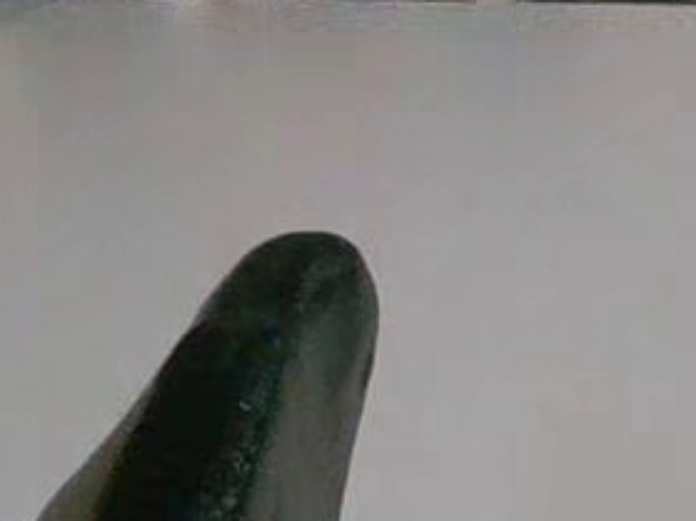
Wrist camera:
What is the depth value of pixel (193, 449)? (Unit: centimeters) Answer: about 6.8 centimeters
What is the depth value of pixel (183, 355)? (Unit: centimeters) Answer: about 7.8 centimeters
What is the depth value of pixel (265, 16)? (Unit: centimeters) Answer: about 76.1 centimeters
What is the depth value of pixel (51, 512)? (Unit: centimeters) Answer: about 6.8 centimeters
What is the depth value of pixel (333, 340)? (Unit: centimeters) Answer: about 9.1 centimeters
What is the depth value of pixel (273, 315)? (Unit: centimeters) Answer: about 8.2 centimeters
